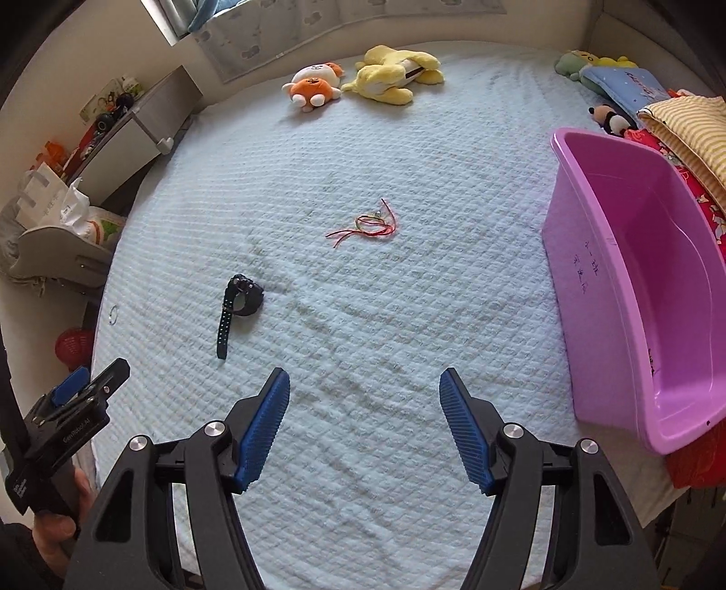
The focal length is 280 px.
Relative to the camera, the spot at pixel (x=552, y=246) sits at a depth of 12.9 inches.
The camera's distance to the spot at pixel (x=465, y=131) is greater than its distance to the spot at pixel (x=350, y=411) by 5.2 inches.
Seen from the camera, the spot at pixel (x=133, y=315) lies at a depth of 19.2 inches.
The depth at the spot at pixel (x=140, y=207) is 25.2 inches.
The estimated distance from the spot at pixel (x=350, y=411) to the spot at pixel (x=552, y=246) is 14.2 inches.
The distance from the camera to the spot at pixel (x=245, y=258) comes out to 18.0 inches.
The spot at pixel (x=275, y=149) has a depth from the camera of 21.9 inches.
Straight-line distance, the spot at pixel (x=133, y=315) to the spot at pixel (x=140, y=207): 16.6 inches.
